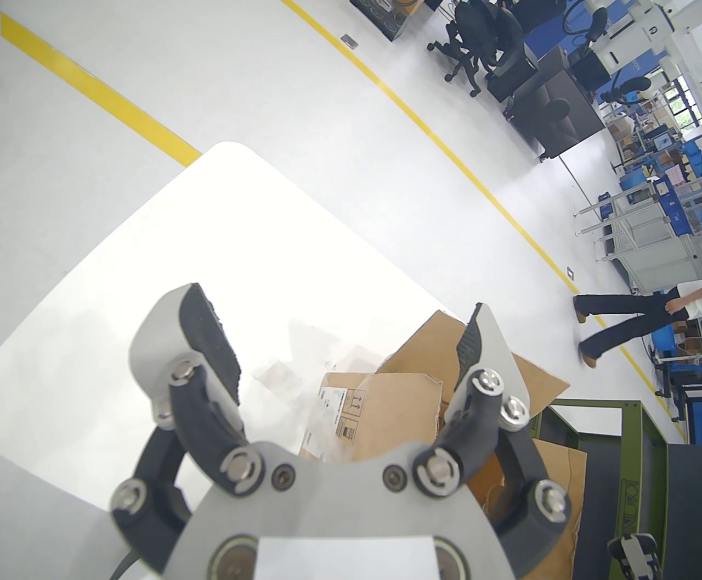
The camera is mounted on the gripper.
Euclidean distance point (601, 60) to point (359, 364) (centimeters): 386
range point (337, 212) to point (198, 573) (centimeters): 141
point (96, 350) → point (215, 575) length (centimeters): 42
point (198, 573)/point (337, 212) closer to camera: point (198, 573)
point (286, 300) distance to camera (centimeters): 48
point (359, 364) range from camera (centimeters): 52
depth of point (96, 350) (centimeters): 34
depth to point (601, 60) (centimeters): 220
